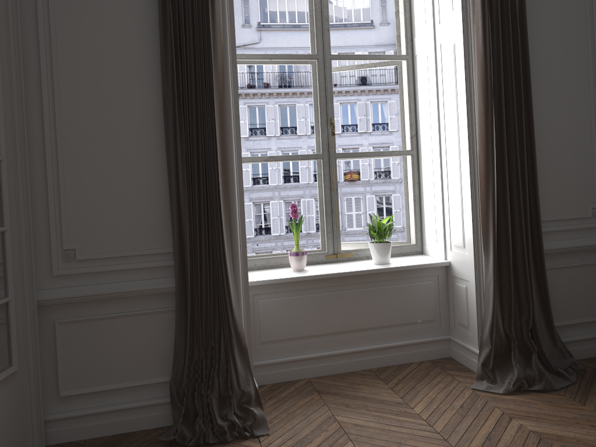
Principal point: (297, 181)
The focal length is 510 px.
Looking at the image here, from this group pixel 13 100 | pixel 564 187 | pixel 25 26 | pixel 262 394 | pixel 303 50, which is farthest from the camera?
pixel 303 50

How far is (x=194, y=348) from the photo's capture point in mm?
2810

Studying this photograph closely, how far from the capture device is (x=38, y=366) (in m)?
2.63

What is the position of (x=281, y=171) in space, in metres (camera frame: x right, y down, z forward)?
(-0.22, -0.13, 6.68)

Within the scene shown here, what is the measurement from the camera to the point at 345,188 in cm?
681

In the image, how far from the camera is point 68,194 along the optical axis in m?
2.77

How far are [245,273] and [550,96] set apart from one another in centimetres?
236

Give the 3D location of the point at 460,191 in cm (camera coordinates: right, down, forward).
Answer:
(109, 6, 346)

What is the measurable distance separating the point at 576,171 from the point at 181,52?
8.98 feet

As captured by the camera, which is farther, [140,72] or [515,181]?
[515,181]

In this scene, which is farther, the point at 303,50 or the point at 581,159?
the point at 303,50

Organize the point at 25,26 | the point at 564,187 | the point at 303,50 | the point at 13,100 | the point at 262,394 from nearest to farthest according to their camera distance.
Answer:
the point at 13,100, the point at 25,26, the point at 262,394, the point at 564,187, the point at 303,50

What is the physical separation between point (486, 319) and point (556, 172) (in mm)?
1123

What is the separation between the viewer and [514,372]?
3.11m

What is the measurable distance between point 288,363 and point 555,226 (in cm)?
202

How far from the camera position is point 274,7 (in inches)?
262

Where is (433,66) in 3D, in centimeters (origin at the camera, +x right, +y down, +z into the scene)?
(97, -83, 369)

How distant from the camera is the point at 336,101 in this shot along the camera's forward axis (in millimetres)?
6795

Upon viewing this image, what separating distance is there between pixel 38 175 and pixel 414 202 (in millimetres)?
2599

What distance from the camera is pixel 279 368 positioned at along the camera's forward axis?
3.39 meters

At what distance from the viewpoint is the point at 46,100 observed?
2.74 m

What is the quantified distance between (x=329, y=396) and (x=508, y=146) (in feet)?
6.31

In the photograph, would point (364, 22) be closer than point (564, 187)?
No
